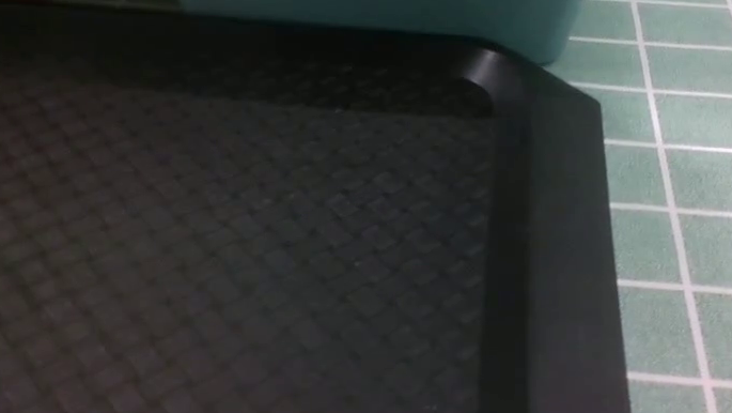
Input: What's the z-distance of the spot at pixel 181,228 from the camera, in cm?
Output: 32.7 cm
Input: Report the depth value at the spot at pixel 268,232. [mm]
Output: 324 mm
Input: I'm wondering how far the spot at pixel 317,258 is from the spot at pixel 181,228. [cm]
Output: 4.8 cm
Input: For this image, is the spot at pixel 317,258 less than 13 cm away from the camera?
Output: No
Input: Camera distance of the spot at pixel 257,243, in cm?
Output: 32.0 cm
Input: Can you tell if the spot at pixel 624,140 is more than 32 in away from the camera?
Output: No
